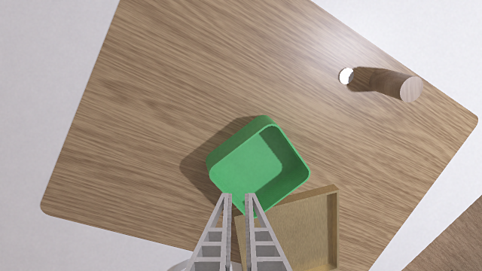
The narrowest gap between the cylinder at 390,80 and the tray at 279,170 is 16.2 centimeters.
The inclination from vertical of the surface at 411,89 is 90 degrees.
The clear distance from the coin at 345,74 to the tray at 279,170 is 12.3 centimeters.
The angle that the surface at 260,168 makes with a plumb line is 90 degrees.
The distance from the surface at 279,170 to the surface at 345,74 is 18.8 centimeters.
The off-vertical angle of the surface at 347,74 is 90 degrees.
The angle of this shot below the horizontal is 65 degrees.
